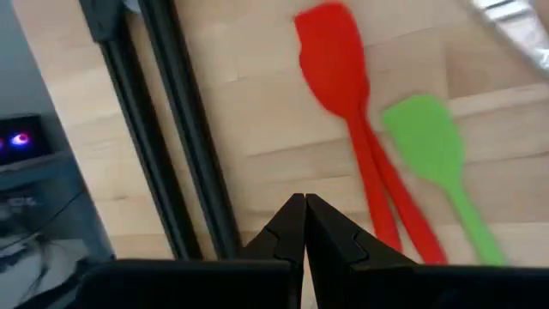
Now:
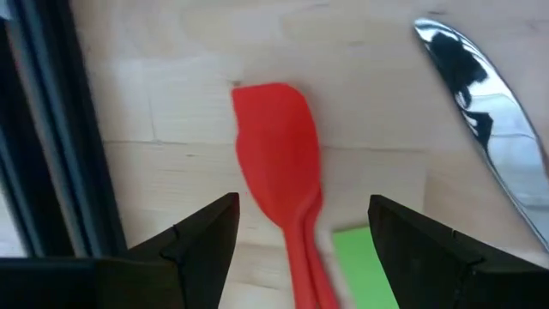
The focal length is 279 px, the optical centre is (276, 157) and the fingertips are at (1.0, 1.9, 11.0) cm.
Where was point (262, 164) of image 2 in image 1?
[320, 69]
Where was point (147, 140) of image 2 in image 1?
[232, 80]
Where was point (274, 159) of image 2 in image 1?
[328, 63]
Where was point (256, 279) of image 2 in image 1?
[326, 173]
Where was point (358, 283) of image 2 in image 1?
[408, 148]
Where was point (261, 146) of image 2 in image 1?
[318, 55]
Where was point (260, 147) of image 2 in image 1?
[317, 56]
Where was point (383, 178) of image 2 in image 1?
[409, 57]
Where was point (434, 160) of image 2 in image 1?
[443, 32]
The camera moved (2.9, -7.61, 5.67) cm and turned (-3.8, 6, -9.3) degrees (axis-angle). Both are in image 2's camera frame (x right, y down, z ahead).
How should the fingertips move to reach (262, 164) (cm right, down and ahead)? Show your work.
Match in image 1: (320, 69)
Lens distortion: small
Without the rotation = (320, 69) rotated by (3.8, -6, 9.3) degrees = (306, 56)
Shift in y = 56 − 164 = -108 px
Pixels from centre = 56 − 157 = -101 px
Depth = (focal length × move down − pixels from centre × move ahead) / shift = (279 × (-7.61) − (-101) × 5.67) / (-108) = (-2123.19 − (-572.67)) / (-108) = -1550.52 / (-108) = 14.4 cm
Right of the camera = (x − centre x) × depth / focal length = (262 − 276) × 14.4 / 279 = -0.7 cm
Down from the camera = (y − centre y) × depth / focal length = (164 − 157) × 14.4 / 279 = 0.4 cm
Offset = (right, down, depth) − fingertips = (-0.7, 0.4, 14.4) − (1.0, 1.9, 11.0) = (-1.7, -1.5, 3.4) cm
Between the fingers? no
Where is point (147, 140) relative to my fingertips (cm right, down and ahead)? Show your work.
Match in image 1: (232, 80)
Lens distortion: small
Without the rotation = (232, 80) rotated by (3.8, -6, 9.3) degrees = (216, 49)
Shift in y = 49 − 140 = -91 px
Pixels from centre = 49 − 157 = -108 px
Depth = (focal length × move down − pixels from centre × move ahead) / shift = (279 × (-7.61) − (-108) × 5.67) / (-91) = (-2123.19 − (-612.36)) / (-91) = -1510.83 / (-91) = 16.6 cm
Right of the camera = (x − centre x) × depth / focal length = (147 − 276) × 16.6 / 279 = -7.7 cm
Down from the camera = (y − centre y) × depth / focal length = (140 − 157) × 16.6 / 279 = -1.0 cm
Offset = (right, down, depth) − fingertips = (-7.7, -1.0, 16.6) − (1.0, 1.9, 11.0) = (-8.7, -2.9, 5.6) cm
Between the fingers? no
